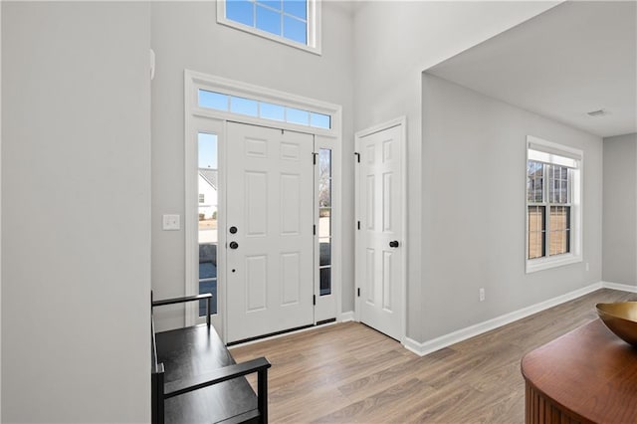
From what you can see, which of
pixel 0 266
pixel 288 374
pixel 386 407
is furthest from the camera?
pixel 288 374

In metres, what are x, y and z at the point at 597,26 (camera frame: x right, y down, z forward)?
(1.82, -1.21, 1.96)

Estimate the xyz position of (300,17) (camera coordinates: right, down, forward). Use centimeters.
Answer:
(-20, -210, 325)

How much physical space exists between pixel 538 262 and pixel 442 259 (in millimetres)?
2020

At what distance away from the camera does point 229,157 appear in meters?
2.78

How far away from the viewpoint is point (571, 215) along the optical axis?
4652mm

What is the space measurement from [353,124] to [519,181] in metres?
2.04

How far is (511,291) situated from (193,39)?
4129 millimetres

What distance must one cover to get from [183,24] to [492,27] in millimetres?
2442

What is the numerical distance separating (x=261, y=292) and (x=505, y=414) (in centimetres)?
208

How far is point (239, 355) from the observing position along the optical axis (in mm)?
2615

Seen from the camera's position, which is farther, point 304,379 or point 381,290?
point 381,290

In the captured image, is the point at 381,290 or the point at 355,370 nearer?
the point at 355,370

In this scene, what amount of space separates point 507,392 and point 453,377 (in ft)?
1.12

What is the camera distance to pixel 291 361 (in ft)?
8.22

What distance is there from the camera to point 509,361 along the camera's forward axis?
8.20 feet

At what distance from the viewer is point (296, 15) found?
3.22 m

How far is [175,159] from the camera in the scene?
255 centimetres

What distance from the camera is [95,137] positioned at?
695mm

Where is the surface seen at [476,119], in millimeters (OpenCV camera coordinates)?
(1601, -934, 3057)

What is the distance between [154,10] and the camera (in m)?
2.46

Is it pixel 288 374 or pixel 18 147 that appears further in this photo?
pixel 288 374

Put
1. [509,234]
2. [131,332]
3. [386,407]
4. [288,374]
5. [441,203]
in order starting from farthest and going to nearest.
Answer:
[509,234], [441,203], [288,374], [386,407], [131,332]
